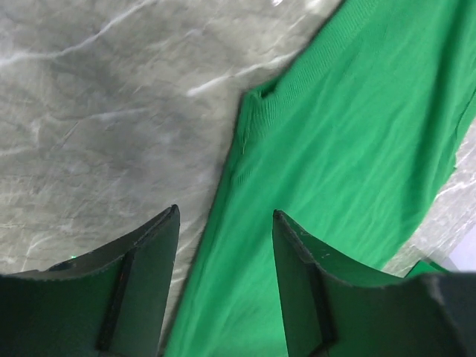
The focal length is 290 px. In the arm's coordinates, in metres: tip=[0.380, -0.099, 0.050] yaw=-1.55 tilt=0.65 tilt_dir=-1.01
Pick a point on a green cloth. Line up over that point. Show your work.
Green cloth: at (346, 143)
Where the gripper would land: (192, 180)
Gap right in the picture ~ 0.137 m
Gap up in the picture ~ -0.006 m (measured in the arm's xy plane; from this camera angle, the point appears above the landing spot)
Picture right, in the arm's axes = (cos(yaw), sin(yaw)) = (cos(-1.55), sin(-1.55)) = (0.021, -1.000)
Picture up, in the arm's axes = (-sin(yaw), cos(yaw)) = (1.000, 0.021)
Move = gap right * picture right + gap up * picture up = 0.137 * (0.021, -1.000) + (-0.006) * (1.000, 0.021) = (-0.003, -0.137) m
New position = tip + move = (0.380, -0.099) + (-0.003, -0.137) = (0.377, -0.236) m
Distance to move = sqrt((-0.003)**2 + (-0.137)**2) = 0.137 m
Lined up before moving (within 0.02 m)? 0.137 >= 0.02, so no
